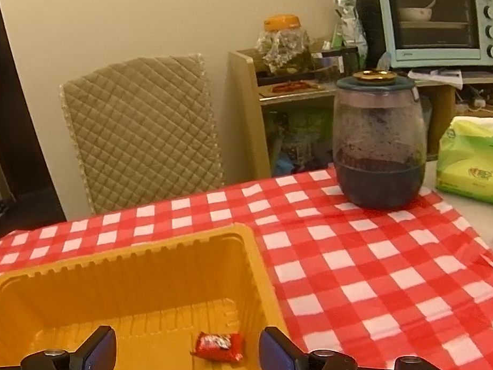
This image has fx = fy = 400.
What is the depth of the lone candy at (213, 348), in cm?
32.7
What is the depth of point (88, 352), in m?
0.103
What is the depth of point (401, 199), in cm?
44.2
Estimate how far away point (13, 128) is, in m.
2.879
